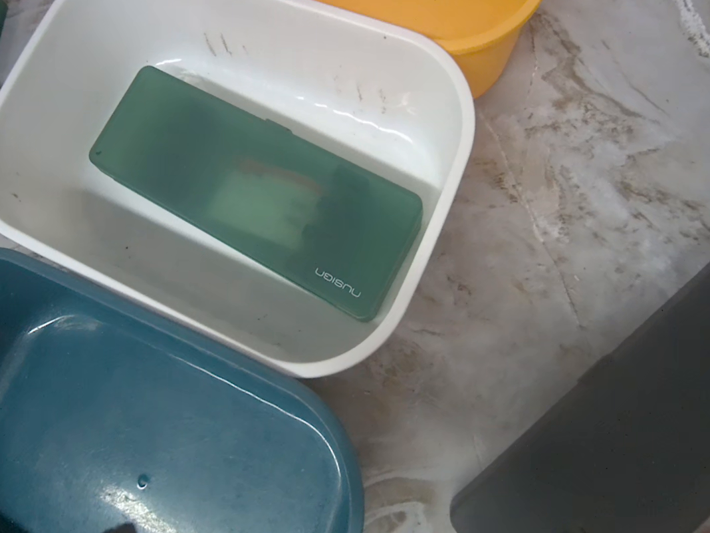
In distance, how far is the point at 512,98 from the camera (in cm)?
28.2

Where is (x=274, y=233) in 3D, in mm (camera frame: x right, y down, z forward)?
(-45, -16, 249)

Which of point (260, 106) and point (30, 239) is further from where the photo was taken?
point (260, 106)

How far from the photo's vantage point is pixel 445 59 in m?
0.21

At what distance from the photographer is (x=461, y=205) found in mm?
267

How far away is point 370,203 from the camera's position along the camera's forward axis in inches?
9.46

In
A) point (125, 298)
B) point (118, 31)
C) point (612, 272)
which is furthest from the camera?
point (118, 31)

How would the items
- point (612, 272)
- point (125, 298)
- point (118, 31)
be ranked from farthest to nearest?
point (118, 31)
point (612, 272)
point (125, 298)

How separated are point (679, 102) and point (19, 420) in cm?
42.3

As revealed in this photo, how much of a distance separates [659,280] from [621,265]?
2.0 cm

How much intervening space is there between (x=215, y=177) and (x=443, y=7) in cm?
18.0

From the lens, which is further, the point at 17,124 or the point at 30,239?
the point at 17,124

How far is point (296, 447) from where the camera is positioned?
0.764 feet

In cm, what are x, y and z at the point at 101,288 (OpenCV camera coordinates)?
(-11.8, 1.0, 20.6)

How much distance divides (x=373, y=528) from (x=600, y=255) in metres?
0.18

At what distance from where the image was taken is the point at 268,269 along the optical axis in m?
0.26

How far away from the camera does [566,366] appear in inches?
9.25

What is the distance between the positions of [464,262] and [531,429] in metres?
0.09

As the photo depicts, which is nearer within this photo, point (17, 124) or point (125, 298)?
point (125, 298)

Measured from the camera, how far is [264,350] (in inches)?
7.78

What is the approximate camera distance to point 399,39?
0.22 m

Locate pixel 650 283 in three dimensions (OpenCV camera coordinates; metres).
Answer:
(0.159, 0.009, 0.242)

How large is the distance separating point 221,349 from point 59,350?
5.61 inches
